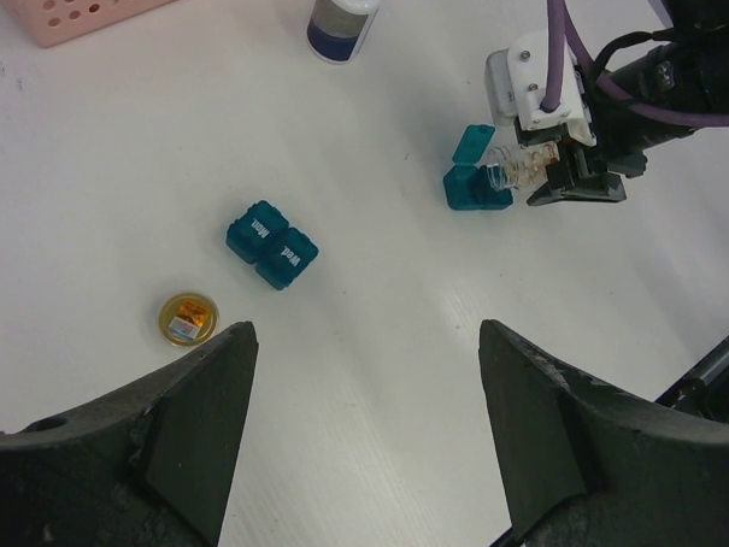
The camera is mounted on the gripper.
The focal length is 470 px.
camera to pixel <454, 264> distance pls
Give it in inches. Round it.
Answer: 16 inches or so.
how far apart the white bottle at <341, 18> and pixel <197, 133>
Give it in inches. Round it.
Answer: They're about 6 inches apart.
When you look at this picture and think about how far things are from the camera, which would you say is nearer, pixel <374, 230> or pixel <678, 90>?
Answer: I'd say pixel <678, 90>.
